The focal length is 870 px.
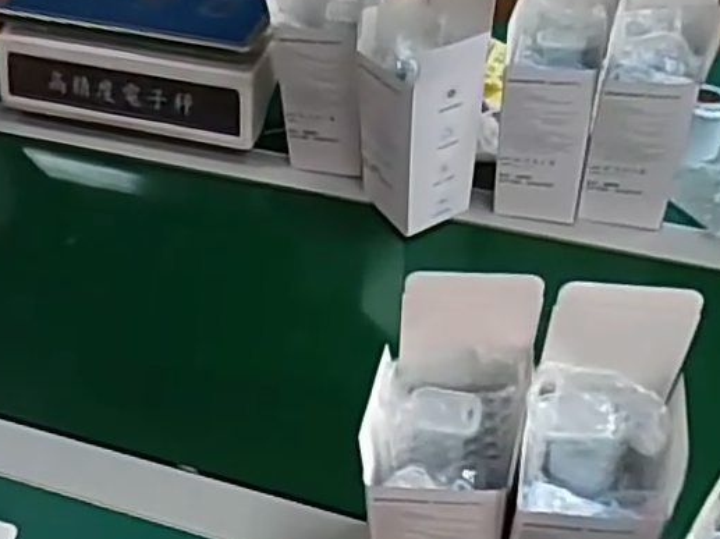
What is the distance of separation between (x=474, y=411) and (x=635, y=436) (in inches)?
3.26

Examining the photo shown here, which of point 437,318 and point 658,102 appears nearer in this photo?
point 437,318

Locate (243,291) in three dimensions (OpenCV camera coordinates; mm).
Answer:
(-170, 32, 1261)

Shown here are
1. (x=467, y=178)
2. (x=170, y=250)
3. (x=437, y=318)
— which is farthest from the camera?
(x=170, y=250)

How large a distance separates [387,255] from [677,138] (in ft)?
0.897

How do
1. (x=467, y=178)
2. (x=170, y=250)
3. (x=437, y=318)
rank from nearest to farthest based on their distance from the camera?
(x=437, y=318), (x=467, y=178), (x=170, y=250)

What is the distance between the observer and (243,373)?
4.167 feet

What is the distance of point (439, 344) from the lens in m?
0.461

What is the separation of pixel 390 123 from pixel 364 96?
3.7 cm

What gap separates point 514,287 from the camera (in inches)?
17.19

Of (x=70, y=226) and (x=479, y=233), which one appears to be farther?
(x=70, y=226)

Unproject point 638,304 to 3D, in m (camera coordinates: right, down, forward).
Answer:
(0.136, 0.017, 0.433)

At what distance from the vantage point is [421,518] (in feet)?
1.550

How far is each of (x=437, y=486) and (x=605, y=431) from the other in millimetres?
89

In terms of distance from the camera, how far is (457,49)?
672 millimetres

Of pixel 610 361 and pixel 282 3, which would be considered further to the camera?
pixel 282 3

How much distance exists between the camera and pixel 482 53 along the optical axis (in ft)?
2.204

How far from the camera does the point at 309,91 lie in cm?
77.4

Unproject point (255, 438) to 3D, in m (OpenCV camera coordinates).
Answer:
(-0.152, 0.245, 1.272)

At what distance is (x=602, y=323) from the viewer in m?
0.441

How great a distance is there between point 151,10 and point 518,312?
0.576 m

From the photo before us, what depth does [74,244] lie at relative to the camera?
1160 millimetres

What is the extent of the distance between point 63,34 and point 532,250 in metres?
0.507
